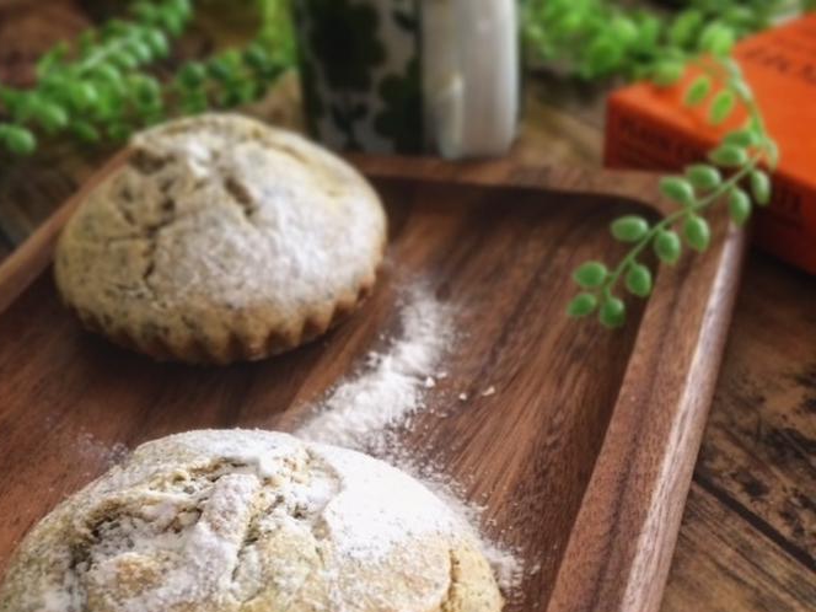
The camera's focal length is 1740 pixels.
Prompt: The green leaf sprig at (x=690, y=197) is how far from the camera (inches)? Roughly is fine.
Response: 14

